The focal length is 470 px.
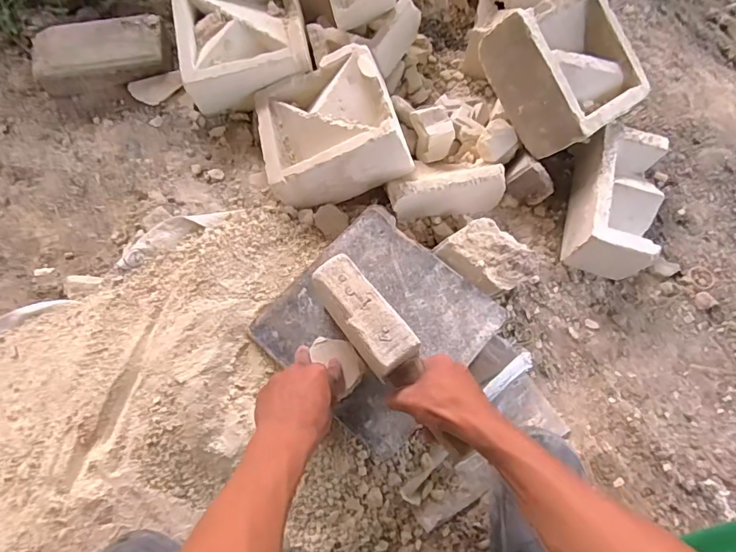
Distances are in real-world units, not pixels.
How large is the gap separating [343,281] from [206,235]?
276mm

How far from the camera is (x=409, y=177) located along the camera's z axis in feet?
2.37

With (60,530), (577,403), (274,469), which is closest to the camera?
(274,469)

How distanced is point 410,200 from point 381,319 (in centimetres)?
24.1

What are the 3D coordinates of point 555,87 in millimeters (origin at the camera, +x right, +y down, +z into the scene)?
(256, -257, 644)

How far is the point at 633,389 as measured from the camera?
0.66m

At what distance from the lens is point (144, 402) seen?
1.863ft

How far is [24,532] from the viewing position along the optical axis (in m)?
0.53

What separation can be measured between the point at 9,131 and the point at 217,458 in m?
0.66

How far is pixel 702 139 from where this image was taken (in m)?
0.78

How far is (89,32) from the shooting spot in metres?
0.78

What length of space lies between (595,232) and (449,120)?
0.28 meters

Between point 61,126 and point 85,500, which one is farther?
point 61,126

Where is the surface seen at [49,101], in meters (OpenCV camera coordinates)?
(-0.537, -0.294, 0.795)

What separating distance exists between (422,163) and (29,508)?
685mm

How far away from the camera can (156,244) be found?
0.68 m

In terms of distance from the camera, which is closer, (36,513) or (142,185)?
(36,513)

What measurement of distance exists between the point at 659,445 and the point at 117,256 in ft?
2.65

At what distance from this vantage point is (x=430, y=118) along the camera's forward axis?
731mm

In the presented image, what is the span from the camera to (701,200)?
2.497 ft

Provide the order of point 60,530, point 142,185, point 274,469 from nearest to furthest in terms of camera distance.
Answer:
point 274,469, point 60,530, point 142,185

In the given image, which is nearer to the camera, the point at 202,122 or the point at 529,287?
the point at 529,287

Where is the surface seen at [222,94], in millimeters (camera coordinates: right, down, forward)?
(-231, -288, 749)
